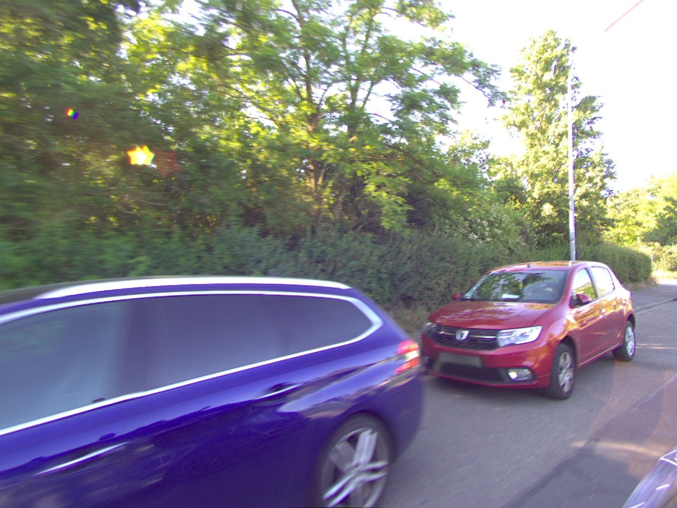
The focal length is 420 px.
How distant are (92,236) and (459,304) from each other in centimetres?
510

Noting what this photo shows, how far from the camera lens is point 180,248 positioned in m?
6.10

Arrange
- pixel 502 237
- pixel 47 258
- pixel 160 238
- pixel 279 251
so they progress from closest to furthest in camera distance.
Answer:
pixel 47 258 < pixel 160 238 < pixel 279 251 < pixel 502 237

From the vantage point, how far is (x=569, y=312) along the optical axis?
4.83m

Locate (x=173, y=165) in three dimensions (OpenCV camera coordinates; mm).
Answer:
(-2545, -1315, 6438)

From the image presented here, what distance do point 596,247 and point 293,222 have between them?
14.4 meters

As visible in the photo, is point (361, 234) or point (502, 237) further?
point (502, 237)

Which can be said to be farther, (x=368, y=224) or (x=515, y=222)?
(x=515, y=222)

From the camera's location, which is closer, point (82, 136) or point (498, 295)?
point (82, 136)

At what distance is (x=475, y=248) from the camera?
10.0 metres

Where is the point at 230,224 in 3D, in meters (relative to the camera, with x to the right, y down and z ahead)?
(-1.81, -0.48, 6.98)

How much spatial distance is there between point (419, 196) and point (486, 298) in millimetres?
6774

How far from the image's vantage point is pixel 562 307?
4859mm

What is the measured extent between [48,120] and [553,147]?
34250 millimetres

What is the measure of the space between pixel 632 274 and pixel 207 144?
19839mm

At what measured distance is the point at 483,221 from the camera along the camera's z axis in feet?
39.7

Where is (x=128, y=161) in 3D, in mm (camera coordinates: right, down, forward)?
(-2957, -1261, 5896)

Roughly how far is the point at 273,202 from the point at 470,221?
717 cm

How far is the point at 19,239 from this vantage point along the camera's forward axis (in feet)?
15.7

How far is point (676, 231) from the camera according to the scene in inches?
1178

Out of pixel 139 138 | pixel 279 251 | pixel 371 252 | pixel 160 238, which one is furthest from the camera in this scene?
pixel 371 252

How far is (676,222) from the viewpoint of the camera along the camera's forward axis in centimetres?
3222

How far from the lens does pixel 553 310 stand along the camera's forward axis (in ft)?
15.7
